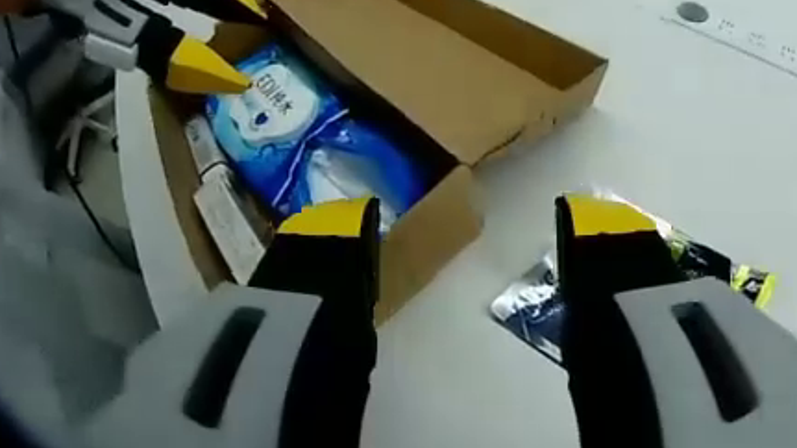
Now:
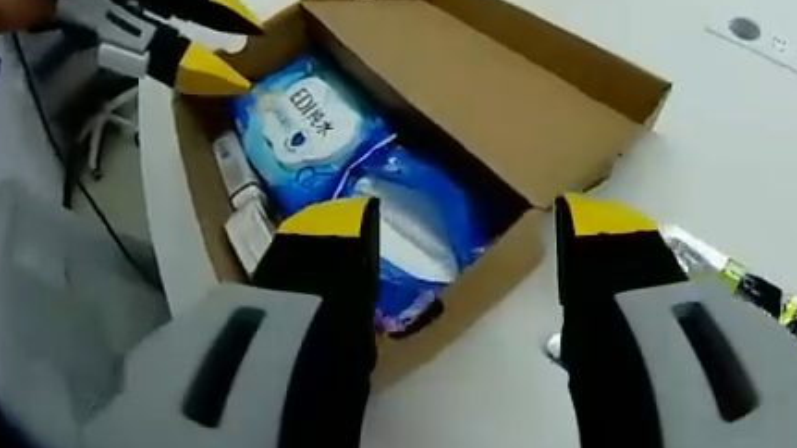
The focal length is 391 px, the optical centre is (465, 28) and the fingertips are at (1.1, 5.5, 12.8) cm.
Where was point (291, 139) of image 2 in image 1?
[255, 119]
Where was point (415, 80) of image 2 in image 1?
[369, 63]
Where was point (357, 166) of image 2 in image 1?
[312, 138]
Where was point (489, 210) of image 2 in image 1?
[426, 172]
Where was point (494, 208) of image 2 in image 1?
[431, 170]
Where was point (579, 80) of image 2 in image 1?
[519, 59]
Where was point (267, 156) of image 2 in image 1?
[233, 135]
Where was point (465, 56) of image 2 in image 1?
[414, 40]
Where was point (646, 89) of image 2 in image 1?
[582, 65]
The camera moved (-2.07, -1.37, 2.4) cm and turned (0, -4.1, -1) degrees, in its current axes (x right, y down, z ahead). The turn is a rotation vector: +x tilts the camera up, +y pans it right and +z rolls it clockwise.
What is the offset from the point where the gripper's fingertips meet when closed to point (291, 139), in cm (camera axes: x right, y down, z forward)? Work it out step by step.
Match in image 1: (255, 119)
Lens distortion: noticeable, but triangulation still works here
With the camera's turn undone = (255, 119) rotated by (0, 4.1, 1) degrees = (288, 113)
Disparity in y = 113 - 139 = -26 px
Pixels from centre = 113 - 28 = 85 px
Depth = (focal length * move down - pixels from centre * move ahead) / disparity = (391 * (-1.37) - 85 * 2.4) / (-26) = (-535.67 - 204) / (-26) = -739.67 / (-26) = 28.4 cm
Right of the camera ≈ -14.1 cm
Down from the camera ≈ 9.0 cm
From the fingertips = (right, down, depth) - fingertips = (-14.1, 9.0, 28.4) - (1.1, 5.5, 12.8) = (-15.2, 3.5, 15.6) cm
Is that point where the fingertips would close? no
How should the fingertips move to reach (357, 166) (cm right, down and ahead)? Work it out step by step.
Match in image 1: (312, 138)
Lens distortion: noticeable, but triangulation still works here
With the camera's turn undone = (312, 138) rotated by (0, 4.1, 1) degrees = (342, 133)
Disparity in y = 133 - 166 = -33 px
Pixels from centre = 133 - 28 = 105 px
Depth = (focal length * move down - pixels from centre * move ahead) / disparity = (391 * (-1.37) - 105 * 2.4) / (-33) = (-535.67 - 252) / (-33) = -787.67 / (-33) = 23.9 cm
Right of the camera ≈ -7.1 cm
Down from the camera ≈ 9.1 cm
From the fingertips = (right, down, depth) - fingertips = (-7.1, 9.1, 23.9) - (1.1, 5.5, 12.8) = (-8.2, 3.6, 11.1) cm
Is that point where the fingertips would close? no
